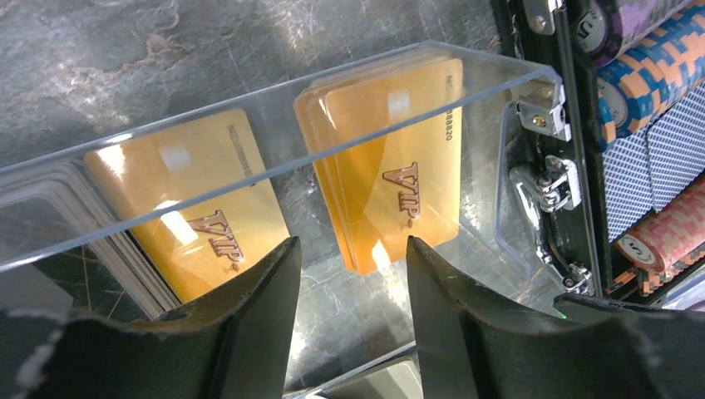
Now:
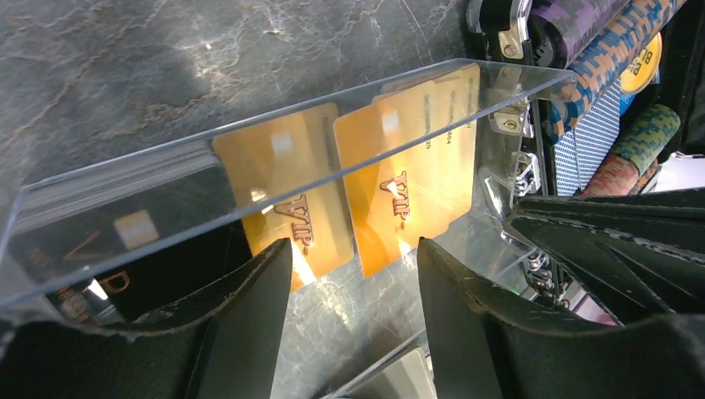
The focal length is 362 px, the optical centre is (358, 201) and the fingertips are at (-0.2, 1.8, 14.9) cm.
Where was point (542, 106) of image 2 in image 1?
[584, 101]
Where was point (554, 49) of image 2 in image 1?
[606, 23]
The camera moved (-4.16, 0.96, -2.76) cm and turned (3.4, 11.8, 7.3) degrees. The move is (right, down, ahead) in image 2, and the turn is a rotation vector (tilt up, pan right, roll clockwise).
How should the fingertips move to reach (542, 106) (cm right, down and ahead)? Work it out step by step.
Match in image 1: (584, 101)
Lens distortion: small
With the camera's turn undone = (584, 101) rotated by (-3.4, -11.8, -7.3) degrees = (478, 112)
Disparity in x = 478 − 542 = -64 px
Pixels from centre = 478 − 358 = 120 px
Depth = (focal length × move right − pixels from centre × move ahead) ÷ disparity = (362 × (-4.16) − 120 × (-2.76)) ÷ (-64) = (-1505.92 − (-331.2)) ÷ (-64) = -1174.72 ÷ (-64) = 18.4 cm
Right of the camera ≈ 9.5 cm
Down from the camera ≈ -4.9 cm
Offset = (right, down, depth) − fingertips = (9.5, -4.9, 18.4) − (-0.2, 1.8, 14.9) = (9.7, -6.7, 3.5) cm
Would closing now pinch that exact spot? no
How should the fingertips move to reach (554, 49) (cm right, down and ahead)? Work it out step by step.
Match in image 1: (606, 23)
Lens distortion: small
With the camera's turn undone = (606, 23) rotated by (-3.4, -11.8, -7.3) degrees = (485, 43)
Disparity in x = 485 − 554 = -69 px
Pixels from centre = 485 − 358 = 127 px
Depth = (focal length × move right − pixels from centre × move ahead) ÷ disparity = (362 × (-4.16) − 127 × (-2.76)) ÷ (-69) = (-1505.92 − (-350.52)) ÷ (-69) = -1155.4 ÷ (-69) = 16.7 cm
Right of the camera ≈ 9.1 cm
Down from the camera ≈ -7.2 cm
Offset = (right, down, depth) − fingertips = (9.1, -7.2, 16.7) − (-0.2, 1.8, 14.9) = (9.3, -9.0, 1.8) cm
Would closing now pinch that exact spot? no
